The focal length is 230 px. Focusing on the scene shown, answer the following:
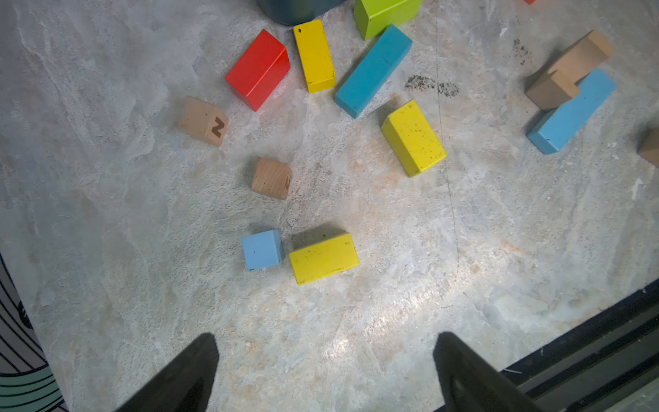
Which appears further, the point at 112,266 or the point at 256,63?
the point at 112,266

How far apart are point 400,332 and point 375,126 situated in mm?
196

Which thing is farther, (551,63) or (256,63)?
(551,63)

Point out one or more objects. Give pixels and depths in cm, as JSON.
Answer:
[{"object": "loose block", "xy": [323, 258], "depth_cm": 20.4}, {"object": "table", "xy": [143, 302], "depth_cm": 23.3}, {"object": "blue cube", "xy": [263, 249], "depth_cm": 20.5}]

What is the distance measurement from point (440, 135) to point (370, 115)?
7.6cm

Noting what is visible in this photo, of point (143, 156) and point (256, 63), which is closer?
point (256, 63)

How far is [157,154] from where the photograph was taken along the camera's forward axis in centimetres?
24.0

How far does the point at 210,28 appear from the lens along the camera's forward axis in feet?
0.804

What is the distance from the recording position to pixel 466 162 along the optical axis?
237 millimetres

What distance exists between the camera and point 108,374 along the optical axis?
0.230m

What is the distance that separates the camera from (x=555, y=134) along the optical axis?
224mm

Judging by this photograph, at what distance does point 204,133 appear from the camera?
0.695ft

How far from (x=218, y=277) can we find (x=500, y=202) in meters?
0.296

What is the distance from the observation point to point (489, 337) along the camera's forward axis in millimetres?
229

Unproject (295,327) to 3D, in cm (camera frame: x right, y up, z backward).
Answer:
(-3.0, -11.2, -23.0)

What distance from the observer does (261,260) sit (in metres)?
0.205

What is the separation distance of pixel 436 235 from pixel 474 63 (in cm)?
17.4

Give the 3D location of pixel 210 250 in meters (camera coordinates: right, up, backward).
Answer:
(-0.117, -0.040, -0.234)
